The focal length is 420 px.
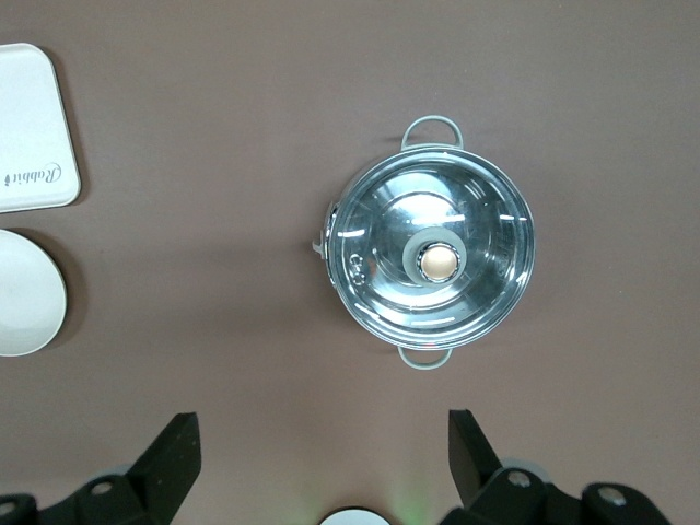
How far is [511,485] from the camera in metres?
0.10

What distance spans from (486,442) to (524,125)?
1.829 feet

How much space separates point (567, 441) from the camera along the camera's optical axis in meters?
0.68

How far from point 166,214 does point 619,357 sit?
71.9cm

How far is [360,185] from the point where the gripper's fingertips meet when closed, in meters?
0.36

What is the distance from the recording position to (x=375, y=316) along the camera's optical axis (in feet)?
1.71

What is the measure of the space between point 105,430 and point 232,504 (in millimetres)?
245

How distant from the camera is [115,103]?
59.1cm

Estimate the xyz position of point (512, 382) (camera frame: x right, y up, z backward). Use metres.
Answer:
(0.250, -0.185, -0.660)

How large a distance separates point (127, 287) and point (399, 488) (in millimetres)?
545

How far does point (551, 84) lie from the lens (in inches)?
22.51

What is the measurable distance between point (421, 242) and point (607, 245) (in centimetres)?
33.9

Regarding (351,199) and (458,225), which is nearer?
(351,199)

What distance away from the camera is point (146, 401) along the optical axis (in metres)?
0.68

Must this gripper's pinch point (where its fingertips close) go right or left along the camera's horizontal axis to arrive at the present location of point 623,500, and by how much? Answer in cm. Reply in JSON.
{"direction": "right", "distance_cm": 7.0}

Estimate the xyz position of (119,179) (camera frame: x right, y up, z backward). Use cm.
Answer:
(-34.0, 12.3, -61.3)

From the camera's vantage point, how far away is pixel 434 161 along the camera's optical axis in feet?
1.61

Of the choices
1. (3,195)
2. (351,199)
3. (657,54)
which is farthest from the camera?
(3,195)

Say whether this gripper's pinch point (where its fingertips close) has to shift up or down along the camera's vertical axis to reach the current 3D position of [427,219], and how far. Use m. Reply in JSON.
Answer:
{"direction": "up", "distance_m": 0.121}

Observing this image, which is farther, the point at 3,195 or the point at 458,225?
the point at 3,195

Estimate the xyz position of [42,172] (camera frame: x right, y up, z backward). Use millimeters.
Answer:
(-452, 134, -610)

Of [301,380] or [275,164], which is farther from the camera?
[301,380]

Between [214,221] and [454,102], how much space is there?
1.248 feet

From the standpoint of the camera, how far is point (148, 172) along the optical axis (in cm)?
61.0

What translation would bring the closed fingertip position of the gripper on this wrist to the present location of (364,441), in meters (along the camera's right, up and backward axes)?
(0.030, -0.228, -0.521)

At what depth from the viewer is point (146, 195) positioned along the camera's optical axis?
61.7 centimetres

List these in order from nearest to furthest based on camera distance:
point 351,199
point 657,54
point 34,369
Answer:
point 351,199, point 657,54, point 34,369
